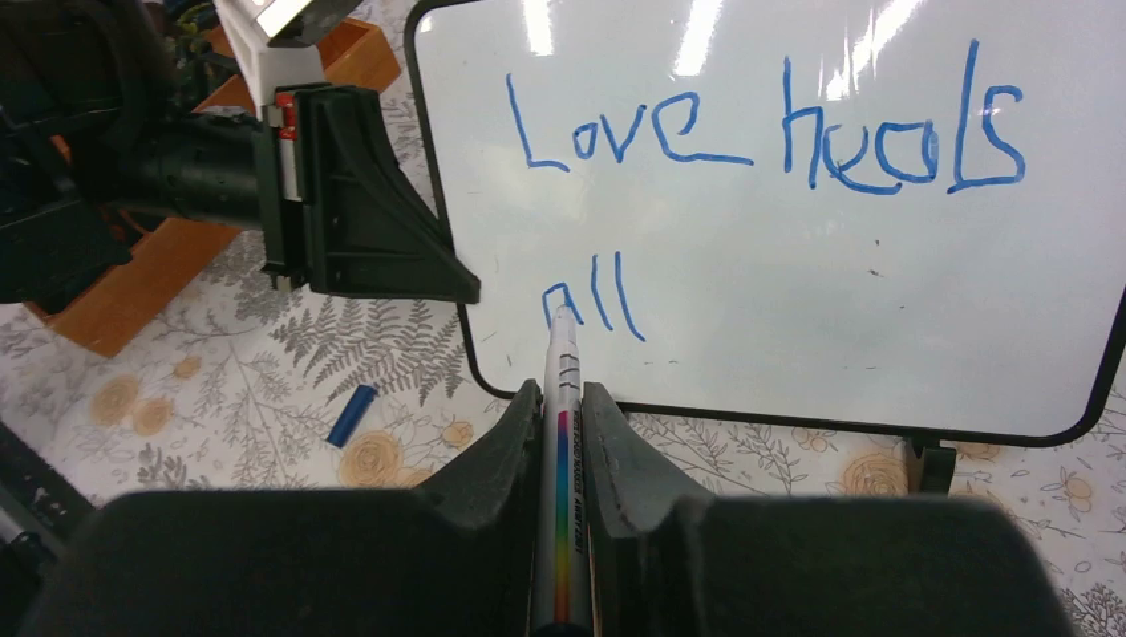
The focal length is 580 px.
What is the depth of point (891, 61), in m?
0.209
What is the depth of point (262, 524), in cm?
3.3
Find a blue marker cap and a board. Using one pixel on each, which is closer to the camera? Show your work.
Blue marker cap: at (365, 392), depth ≈ 36.6 cm
Board: at (804, 185), depth ≈ 23.7 cm
Compare the depths: 23.7 < 36.6
Closer to the camera: board
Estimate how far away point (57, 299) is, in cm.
39.3
